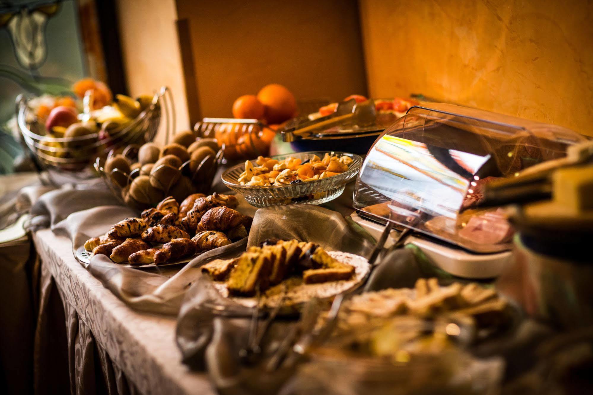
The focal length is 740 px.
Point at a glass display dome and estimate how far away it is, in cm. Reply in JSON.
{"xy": [453, 170], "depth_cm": 105.1}
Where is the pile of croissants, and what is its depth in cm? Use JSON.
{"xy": [173, 230], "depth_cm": 123.6}
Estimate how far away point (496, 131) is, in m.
1.063
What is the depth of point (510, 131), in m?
1.042
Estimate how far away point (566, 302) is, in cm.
79.8
